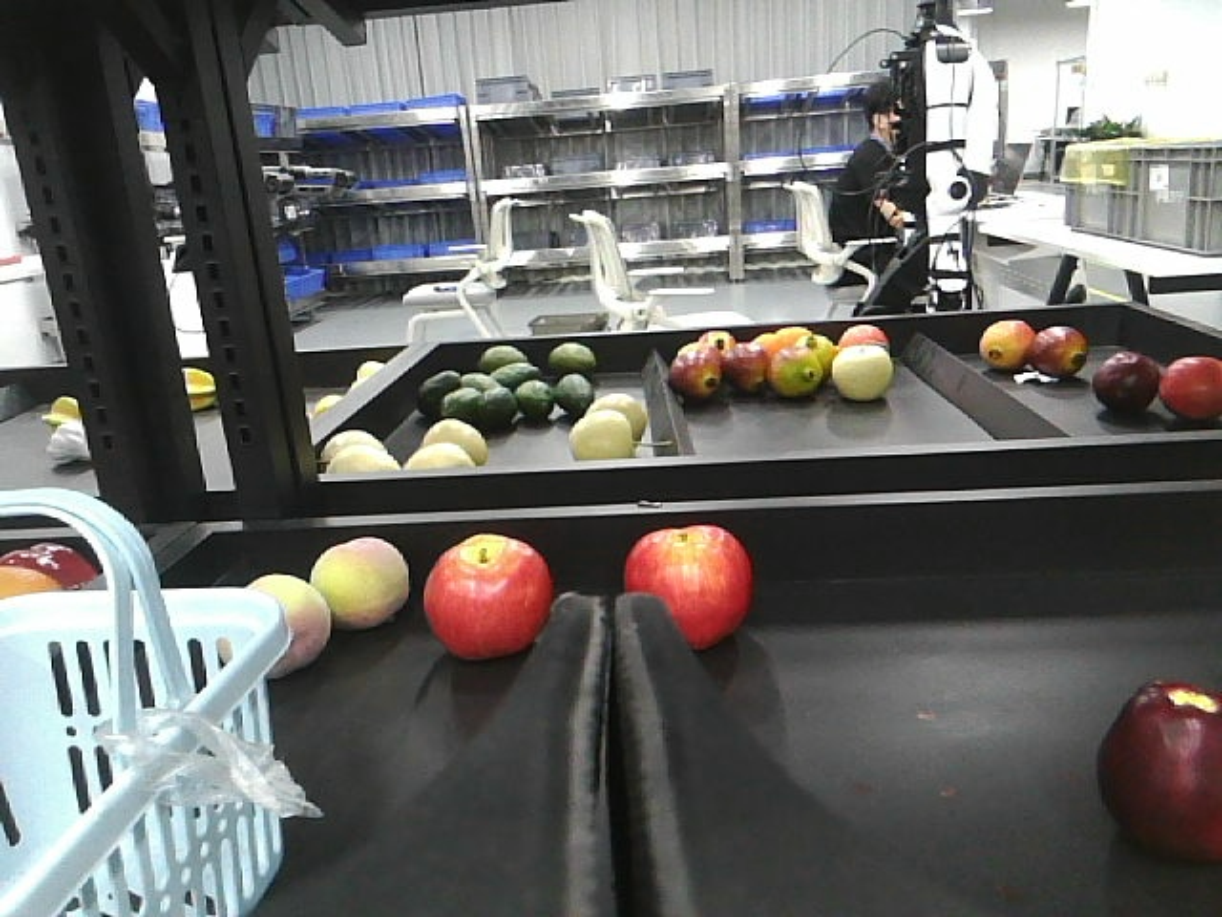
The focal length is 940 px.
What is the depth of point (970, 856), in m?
0.49
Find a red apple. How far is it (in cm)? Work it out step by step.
Pixel: (697, 568)
Opposite edges: (648, 535), (744, 617)
Apparent span = sqrt((744 - 648)^2 + (617 - 535)^2) = 126 px
Physical span ≈ 9.5 cm
Distance = focal length * physical span / apparent span = 940 * 9.5 / 126 = 70.9 cm
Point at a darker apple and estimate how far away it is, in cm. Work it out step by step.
Pixel: (1127, 381)
Opposite edges: (1126, 352), (1126, 413)
Apparent span = 413 - 352 = 61 px
Physical span ≈ 7.6 cm
Distance = focal length * physical span / apparent span = 940 * 7.6 / 61 = 117.1 cm
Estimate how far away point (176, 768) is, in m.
0.37
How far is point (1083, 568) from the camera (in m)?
0.80
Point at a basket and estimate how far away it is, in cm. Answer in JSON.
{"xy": [96, 841], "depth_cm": 34.0}
